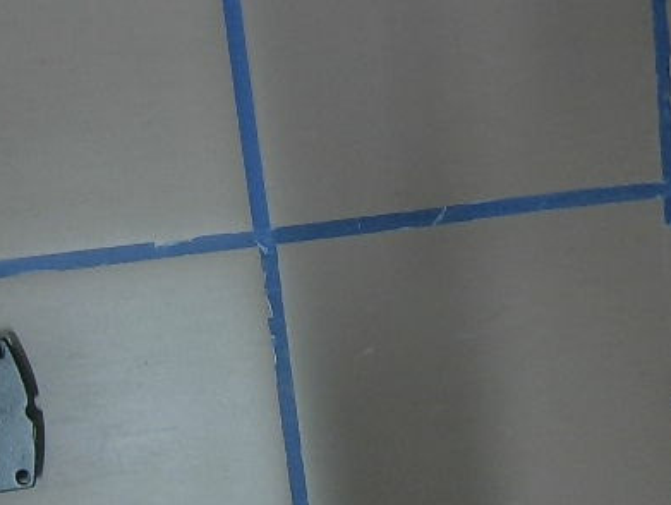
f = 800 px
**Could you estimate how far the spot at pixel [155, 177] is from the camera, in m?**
About 0.462m.

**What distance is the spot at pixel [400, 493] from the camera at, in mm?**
The spot at pixel [400, 493] sits about 480mm away.

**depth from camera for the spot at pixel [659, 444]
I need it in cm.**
I'd estimate 48.5cm.

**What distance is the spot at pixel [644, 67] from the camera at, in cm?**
It's 47.2cm away.

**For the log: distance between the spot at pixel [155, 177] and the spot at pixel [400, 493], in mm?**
Close to 239mm.

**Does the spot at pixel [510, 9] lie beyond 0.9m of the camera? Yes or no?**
No

